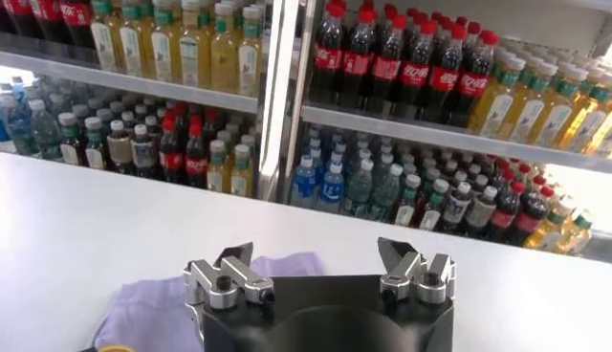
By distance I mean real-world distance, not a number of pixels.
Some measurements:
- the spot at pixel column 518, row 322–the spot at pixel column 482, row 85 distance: 64 cm.
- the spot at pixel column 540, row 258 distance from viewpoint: 31 cm.
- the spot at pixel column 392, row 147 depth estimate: 102 cm.
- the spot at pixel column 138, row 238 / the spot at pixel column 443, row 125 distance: 74 cm.
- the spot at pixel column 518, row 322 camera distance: 24 cm.
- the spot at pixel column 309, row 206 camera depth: 93 cm.
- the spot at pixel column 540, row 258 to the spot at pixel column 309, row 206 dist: 66 cm.
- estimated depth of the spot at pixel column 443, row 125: 80 cm.
